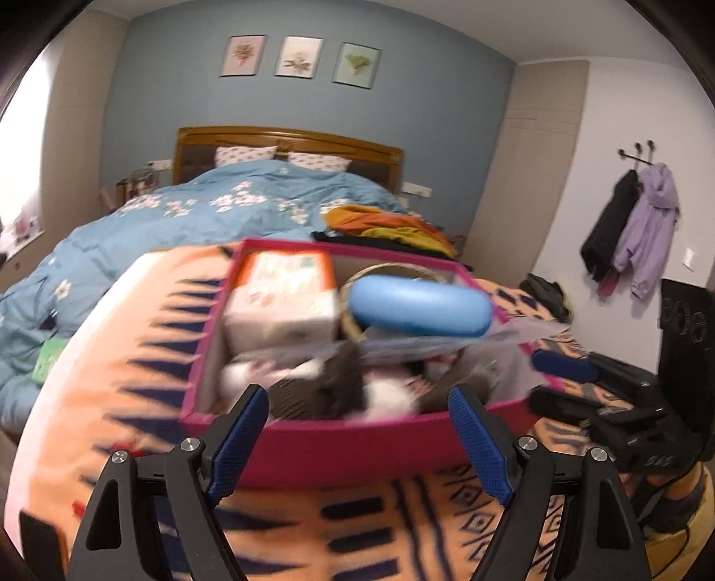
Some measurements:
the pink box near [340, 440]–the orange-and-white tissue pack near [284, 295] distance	139 millimeters.
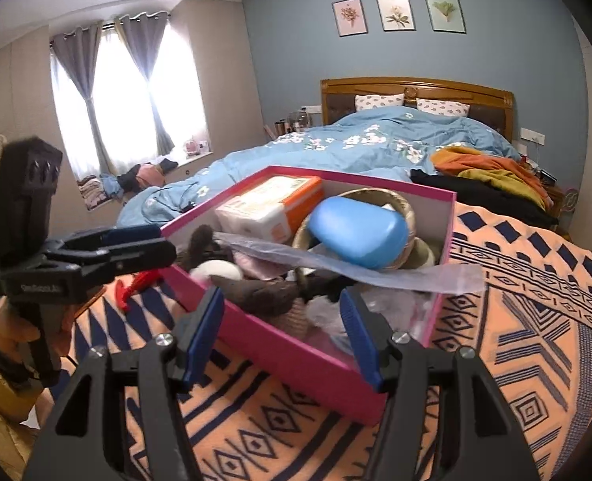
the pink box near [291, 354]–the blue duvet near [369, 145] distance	1135 millimeters.
